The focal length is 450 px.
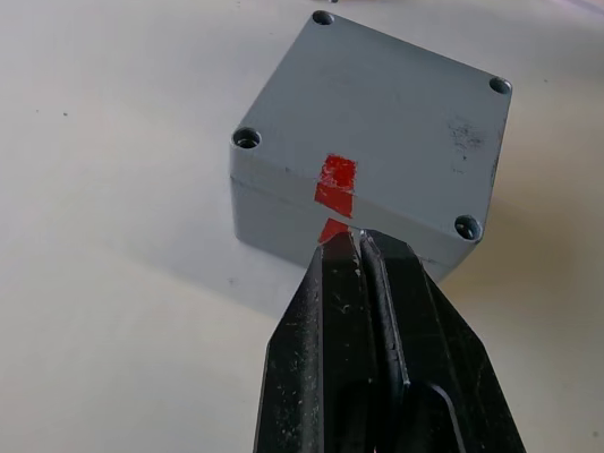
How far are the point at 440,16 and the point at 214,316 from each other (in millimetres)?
210

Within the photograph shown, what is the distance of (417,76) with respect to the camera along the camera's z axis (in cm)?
14.7

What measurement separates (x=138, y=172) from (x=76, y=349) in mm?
70

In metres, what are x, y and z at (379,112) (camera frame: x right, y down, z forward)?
(0.024, -0.035, 0.137)

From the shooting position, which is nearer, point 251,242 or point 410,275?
point 410,275

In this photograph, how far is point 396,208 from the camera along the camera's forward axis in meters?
0.12

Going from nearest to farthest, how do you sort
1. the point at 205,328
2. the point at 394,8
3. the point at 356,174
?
the point at 356,174, the point at 205,328, the point at 394,8

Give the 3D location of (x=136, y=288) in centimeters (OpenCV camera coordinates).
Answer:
(-5.7, 2.1, 15.6)

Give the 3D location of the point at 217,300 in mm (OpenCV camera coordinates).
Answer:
(-30, 26, 158)

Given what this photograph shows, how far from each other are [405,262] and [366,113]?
0.07 metres

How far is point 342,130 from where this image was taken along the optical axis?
13.1cm

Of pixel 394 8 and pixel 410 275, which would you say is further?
pixel 394 8

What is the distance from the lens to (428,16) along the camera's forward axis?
0.25 meters

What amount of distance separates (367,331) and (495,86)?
12.5 cm

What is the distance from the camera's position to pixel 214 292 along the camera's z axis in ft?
0.52

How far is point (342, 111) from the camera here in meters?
0.14

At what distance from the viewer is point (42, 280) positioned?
153mm

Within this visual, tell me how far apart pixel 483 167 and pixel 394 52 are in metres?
0.05

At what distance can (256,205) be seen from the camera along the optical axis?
0.464 feet

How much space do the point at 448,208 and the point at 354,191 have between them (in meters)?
0.03

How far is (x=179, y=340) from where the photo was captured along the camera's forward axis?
149mm

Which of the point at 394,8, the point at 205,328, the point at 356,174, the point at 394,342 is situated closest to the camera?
the point at 394,342

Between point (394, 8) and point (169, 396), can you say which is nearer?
point (169, 396)
